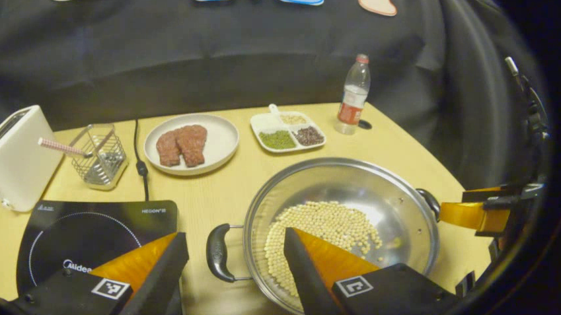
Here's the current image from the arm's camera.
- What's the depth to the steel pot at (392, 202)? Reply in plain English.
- Around 31.8cm.
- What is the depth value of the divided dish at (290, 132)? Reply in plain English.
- It's roughly 50.3cm from the lens.
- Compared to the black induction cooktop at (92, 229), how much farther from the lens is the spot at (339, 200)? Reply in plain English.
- 16.4cm more distance.
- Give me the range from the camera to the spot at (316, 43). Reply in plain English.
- Roughly 52.7cm.
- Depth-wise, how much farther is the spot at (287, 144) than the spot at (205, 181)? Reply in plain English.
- My estimate is 9.3cm.
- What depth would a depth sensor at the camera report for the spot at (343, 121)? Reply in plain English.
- Roughly 52.3cm.
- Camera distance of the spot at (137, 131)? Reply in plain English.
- Its depth is about 45.9cm.
